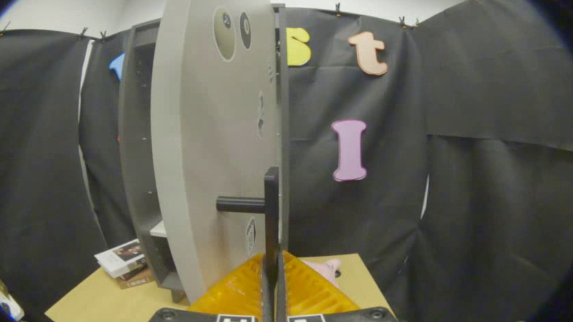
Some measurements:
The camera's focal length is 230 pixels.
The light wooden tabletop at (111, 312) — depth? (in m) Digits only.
0.386
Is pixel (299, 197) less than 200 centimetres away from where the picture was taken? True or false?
true
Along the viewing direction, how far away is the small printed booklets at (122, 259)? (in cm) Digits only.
59.9
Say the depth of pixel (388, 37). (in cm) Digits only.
91.9
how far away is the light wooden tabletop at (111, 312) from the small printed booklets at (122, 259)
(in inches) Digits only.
10.4
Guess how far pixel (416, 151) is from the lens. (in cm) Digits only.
100.4
